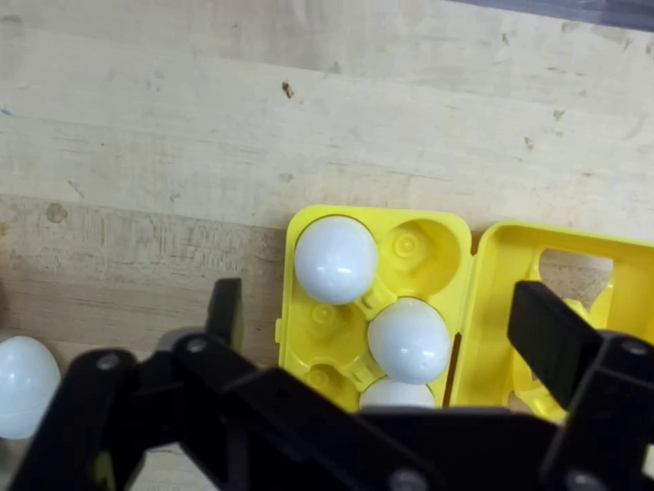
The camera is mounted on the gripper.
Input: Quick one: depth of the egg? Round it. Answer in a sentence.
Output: Looking through the camera, the egg is about 25 cm away.
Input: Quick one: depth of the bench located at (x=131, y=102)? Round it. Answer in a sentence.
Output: Looking through the camera, the bench is about 28 cm away.
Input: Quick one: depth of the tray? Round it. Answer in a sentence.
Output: Looking through the camera, the tray is about 30 cm away.
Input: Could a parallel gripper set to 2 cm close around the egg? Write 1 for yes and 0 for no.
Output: 0
